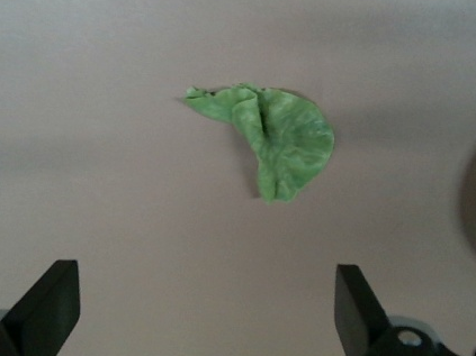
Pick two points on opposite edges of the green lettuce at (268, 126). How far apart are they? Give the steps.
Real size: about 11.7 cm
Endpoints: (236, 85), (311, 179)
Apparent size = sqrt((311 - 236)^2 + (179 - 85)^2) = 120 px
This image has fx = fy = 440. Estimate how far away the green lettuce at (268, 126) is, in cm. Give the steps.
Depth = focal length * real size / apparent size = 440 * 11.7 / 120 = 42.9 cm
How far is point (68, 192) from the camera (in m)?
0.424
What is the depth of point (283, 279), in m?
0.452
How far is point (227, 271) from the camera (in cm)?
44.9
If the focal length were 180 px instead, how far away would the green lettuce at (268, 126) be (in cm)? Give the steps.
Depth = focal length * real size / apparent size = 180 * 11.7 / 120 = 17.6 cm
